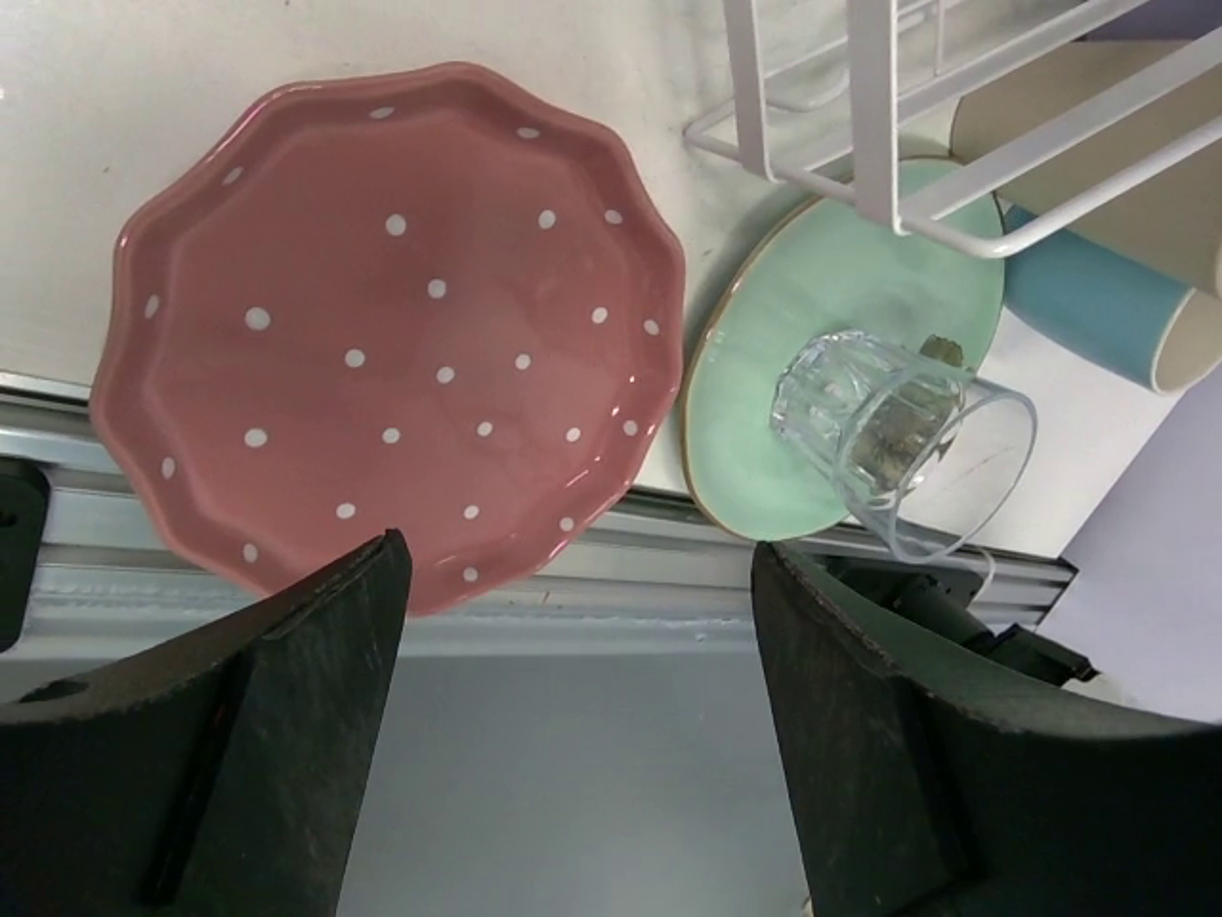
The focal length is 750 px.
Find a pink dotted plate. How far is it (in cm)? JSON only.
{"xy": [396, 314], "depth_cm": 24.6}
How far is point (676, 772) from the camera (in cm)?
52.6
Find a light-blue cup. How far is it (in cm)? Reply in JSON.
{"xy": [1142, 325], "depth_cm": 32.5}
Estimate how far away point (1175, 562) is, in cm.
65.4
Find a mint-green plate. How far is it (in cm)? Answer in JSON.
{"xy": [829, 272], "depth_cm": 33.4}
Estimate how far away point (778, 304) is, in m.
0.33
